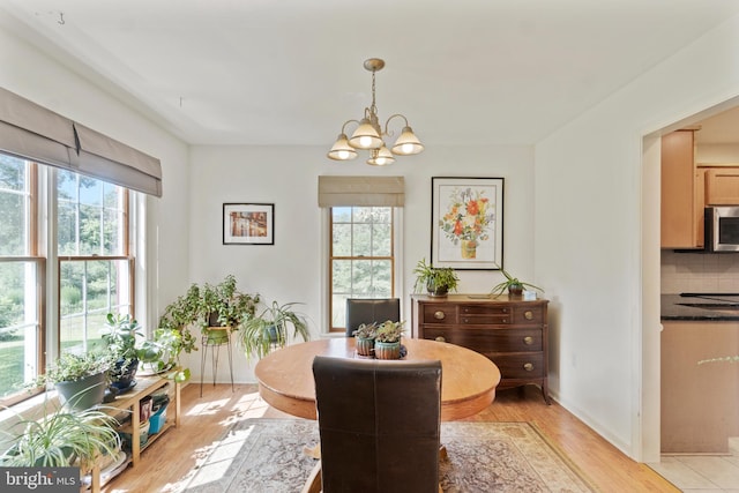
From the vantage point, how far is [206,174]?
12.0 feet

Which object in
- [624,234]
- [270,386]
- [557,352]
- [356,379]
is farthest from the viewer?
[557,352]

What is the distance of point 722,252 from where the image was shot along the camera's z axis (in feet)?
9.72

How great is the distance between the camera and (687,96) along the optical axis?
74.6 inches

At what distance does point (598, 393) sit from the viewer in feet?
8.59

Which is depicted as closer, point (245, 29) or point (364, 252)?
point (245, 29)

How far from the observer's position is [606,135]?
8.31ft

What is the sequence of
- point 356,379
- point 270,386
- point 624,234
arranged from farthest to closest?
point 624,234
point 270,386
point 356,379

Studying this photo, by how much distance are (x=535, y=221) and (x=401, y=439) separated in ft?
10.0

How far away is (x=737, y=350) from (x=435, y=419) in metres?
2.45

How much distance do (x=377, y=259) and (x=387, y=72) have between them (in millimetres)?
1975

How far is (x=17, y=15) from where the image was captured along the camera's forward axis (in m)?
1.64

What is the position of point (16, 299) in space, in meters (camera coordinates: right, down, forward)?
(-1.90, 0.29, 1.88)

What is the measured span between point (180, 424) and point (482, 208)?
330 centimetres

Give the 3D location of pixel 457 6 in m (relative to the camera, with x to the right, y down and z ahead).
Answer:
(0.39, -1.07, 1.57)

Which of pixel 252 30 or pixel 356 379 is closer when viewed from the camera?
pixel 356 379

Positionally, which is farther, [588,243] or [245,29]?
[588,243]

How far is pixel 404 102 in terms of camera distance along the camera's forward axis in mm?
2576

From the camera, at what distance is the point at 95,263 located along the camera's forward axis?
247cm

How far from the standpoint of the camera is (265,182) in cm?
364

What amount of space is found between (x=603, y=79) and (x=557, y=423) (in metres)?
2.53

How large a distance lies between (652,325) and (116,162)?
3683mm

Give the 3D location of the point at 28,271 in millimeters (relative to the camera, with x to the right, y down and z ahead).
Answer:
(-1898, 141, 1949)
